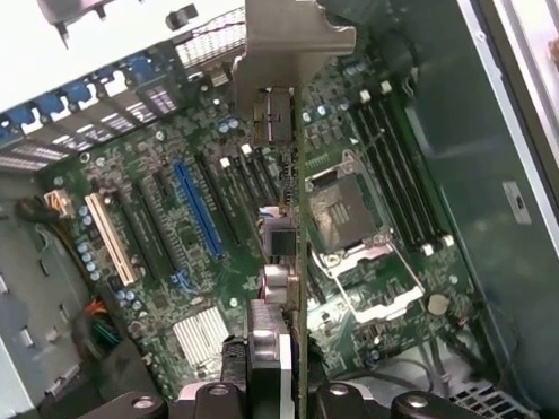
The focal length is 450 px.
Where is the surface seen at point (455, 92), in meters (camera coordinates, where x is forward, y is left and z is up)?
(0.316, -0.121, 0.081)

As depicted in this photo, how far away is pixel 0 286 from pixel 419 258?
339 millimetres

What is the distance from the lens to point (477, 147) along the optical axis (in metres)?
0.320

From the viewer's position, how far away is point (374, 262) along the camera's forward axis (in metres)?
0.413

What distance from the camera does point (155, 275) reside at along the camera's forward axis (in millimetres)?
391

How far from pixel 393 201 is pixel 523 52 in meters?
0.200

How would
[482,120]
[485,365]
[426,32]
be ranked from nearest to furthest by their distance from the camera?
[482,120] → [426,32] → [485,365]

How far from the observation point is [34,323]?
289 mm

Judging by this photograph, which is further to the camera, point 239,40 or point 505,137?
point 239,40

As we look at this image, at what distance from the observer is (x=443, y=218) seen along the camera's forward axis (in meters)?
0.417

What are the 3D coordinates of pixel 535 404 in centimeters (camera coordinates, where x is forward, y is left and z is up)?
(40.3, -22.8, -17.4)

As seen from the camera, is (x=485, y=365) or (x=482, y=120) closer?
(x=482, y=120)

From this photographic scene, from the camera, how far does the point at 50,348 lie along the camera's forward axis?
0.294 m

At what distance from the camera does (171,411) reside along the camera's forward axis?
101 mm

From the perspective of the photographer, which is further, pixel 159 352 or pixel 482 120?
pixel 159 352

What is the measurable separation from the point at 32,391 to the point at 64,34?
1.032 feet

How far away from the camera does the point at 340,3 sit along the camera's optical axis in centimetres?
33.8

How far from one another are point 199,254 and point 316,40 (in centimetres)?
31.5

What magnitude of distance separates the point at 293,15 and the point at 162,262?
0.324 metres

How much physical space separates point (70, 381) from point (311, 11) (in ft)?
0.945

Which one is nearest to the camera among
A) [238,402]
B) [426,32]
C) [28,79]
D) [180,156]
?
[238,402]

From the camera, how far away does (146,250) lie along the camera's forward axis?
0.395 m

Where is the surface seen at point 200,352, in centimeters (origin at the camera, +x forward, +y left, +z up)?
(39.6, 7.2, -13.0)
